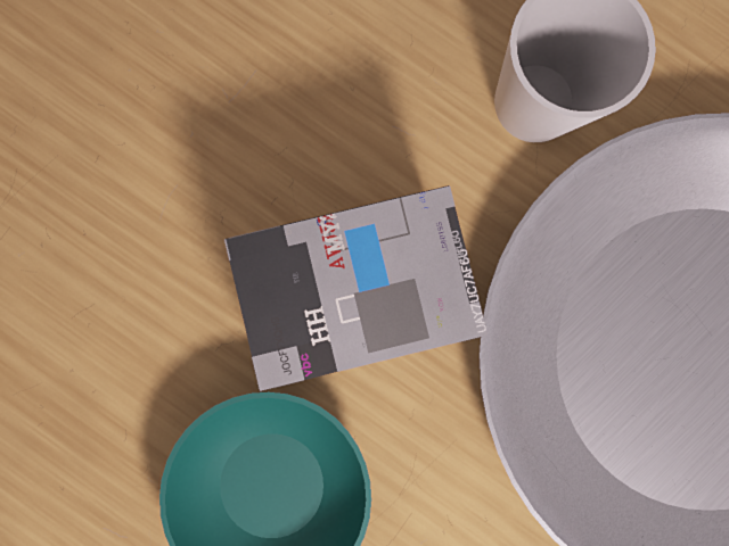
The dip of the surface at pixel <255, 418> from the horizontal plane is 48°.
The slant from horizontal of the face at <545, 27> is 84°.
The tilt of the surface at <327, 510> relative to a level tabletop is 39°.
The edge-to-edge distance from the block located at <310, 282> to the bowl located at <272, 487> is 5 mm.
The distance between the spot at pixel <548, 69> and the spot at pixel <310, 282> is 205 mm.
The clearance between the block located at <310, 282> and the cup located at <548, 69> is 56 mm.
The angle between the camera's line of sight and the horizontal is 86°.
